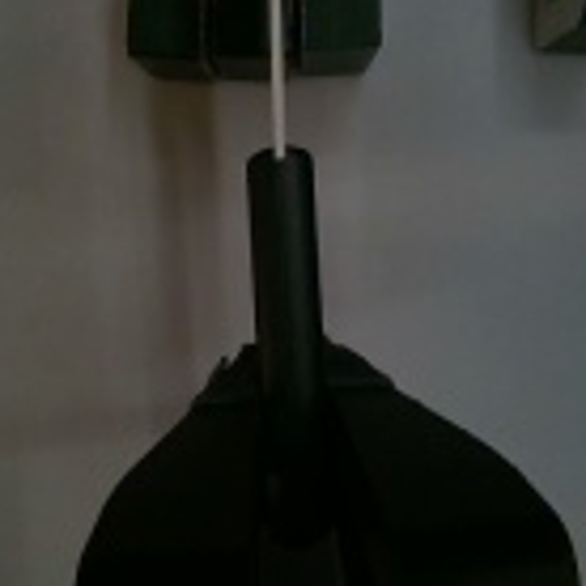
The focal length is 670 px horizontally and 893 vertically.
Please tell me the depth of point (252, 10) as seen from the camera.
~17.2 cm
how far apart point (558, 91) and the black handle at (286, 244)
~13.9 cm
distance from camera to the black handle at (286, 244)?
~10.9 cm
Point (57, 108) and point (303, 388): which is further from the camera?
point (57, 108)
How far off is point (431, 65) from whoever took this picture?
~21.0 cm
